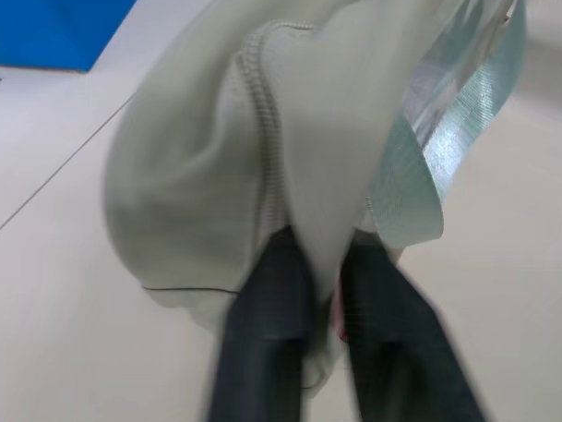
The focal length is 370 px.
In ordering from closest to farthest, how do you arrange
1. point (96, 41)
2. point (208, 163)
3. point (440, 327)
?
point (440, 327), point (208, 163), point (96, 41)

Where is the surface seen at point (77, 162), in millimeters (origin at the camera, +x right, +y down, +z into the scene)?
(-145, -34, 260)

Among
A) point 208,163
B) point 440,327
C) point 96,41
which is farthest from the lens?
point 96,41

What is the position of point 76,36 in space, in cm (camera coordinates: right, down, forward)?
(-16.4, -14.0, 28.9)

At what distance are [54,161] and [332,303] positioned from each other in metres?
0.264

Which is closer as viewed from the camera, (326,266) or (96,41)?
(326,266)

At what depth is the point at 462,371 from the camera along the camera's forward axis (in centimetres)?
6.1

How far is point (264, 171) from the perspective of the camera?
0.091 metres

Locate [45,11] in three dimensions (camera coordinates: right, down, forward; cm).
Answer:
(-17.2, -14.6, 26.4)

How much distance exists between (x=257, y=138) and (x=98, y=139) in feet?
0.746

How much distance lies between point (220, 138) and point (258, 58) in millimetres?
20

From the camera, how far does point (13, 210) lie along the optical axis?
0.801 ft

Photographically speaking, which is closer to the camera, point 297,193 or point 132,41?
point 297,193

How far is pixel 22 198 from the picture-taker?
9.80 inches

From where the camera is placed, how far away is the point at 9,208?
0.805 ft

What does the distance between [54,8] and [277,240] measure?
29.5cm

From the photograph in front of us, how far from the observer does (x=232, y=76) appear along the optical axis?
3.32 inches

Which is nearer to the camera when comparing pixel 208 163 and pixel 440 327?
pixel 440 327

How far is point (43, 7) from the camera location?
0.857 feet

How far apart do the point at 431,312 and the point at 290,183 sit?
38 millimetres

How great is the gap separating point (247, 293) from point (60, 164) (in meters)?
0.252

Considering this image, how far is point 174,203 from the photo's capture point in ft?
0.325

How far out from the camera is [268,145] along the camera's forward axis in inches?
3.39
